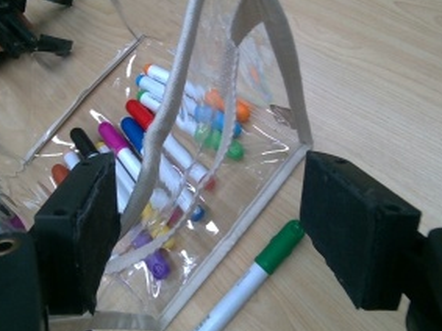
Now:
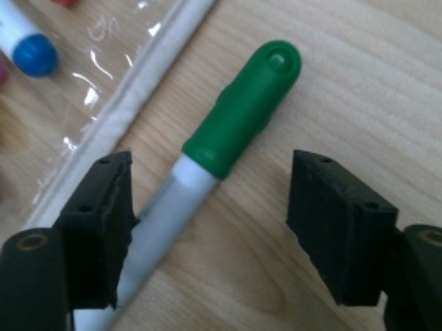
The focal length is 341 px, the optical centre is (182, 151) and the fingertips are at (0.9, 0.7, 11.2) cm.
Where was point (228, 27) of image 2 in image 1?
[278, 208]
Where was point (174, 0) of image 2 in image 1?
[255, 195]
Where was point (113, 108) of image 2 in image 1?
[226, 239]
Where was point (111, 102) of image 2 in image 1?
[226, 236]
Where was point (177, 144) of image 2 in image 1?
[252, 257]
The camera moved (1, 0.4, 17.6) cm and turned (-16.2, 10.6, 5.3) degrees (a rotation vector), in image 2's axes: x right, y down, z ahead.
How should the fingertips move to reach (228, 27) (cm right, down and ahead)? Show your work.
Match in image 1: (278, 208)
Lens distortion: small
Corrected for the turn = (278, 208) rotated by (16.2, -10.6, -5.3) degrees = (212, 105)
Disparity in y = 105 - 27 = 78 px
Pixels from centre = 105 - 151 = -46 px
Depth = (focal length * move down - pixels from centre * move ahead) / disparity = (341 * 0.4 - (-46) * 17.6) / 78 = (136.4 - (-809.6)) / 78 = 946 / 78 = 12.1 cm
Right of the camera = (x - centre x) * depth / focal length = (228 - 182) * 12.1 / 341 = 1.6 cm
Down from the camera = (y - centre y) * depth / focal length = (27 - 151) * 12.1 / 341 = -4.4 cm
From the fingertips = (right, down, depth) - fingertips = (1.6, -4.4, 12.1) - (0.9, 0.7, 11.2) = (0.7, -5.1, 0.9) cm
Between the fingers? no
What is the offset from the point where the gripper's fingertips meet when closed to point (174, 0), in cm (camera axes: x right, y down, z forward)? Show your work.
Match in image 1: (255, 195)
Lens distortion: small
Corrected for the turn = (255, 195) rotated by (16.2, -10.6, -5.3) degrees = (190, 94)
Disparity in y = 94 - 0 = 94 px
Pixels from centre = 94 - 151 = -57 px
Depth = (focal length * move down - pixels from centre * move ahead) / disparity = (341 * 0.4 - (-57) * 17.6) / 94 = (136.4 - (-1003.2)) / 94 = 1139.6 / 94 = 12.1 cm
Right of the camera = (x - centre x) * depth / focal length = (174 - 182) * 12.1 / 341 = -0.3 cm
Down from the camera = (y - centre y) * depth / focal length = (0 - 151) * 12.1 / 341 = -5.4 cm
From the fingertips = (right, down, depth) - fingertips = (-0.3, -5.4, 12.1) - (0.9, 0.7, 11.2) = (-1.2, -6.1, 0.9) cm
Between the fingers? no
